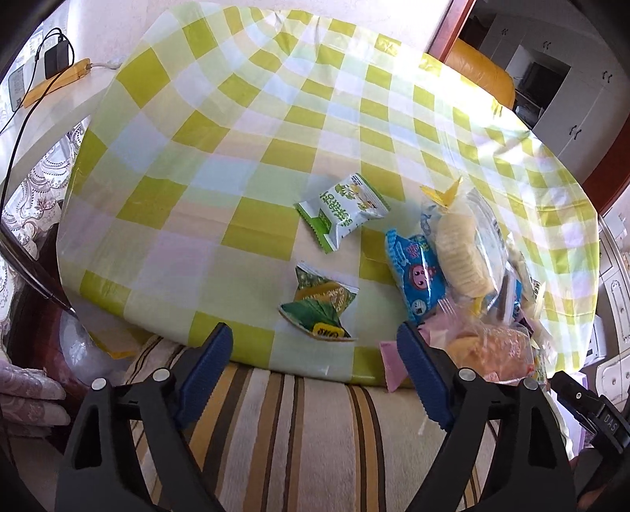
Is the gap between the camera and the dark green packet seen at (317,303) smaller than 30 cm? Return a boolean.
true
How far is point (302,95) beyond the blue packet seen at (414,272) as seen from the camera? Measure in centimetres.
approximately 17.1 cm
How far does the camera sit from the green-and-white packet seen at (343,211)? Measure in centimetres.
approximately 19.2 cm
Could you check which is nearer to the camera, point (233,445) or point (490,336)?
point (233,445)
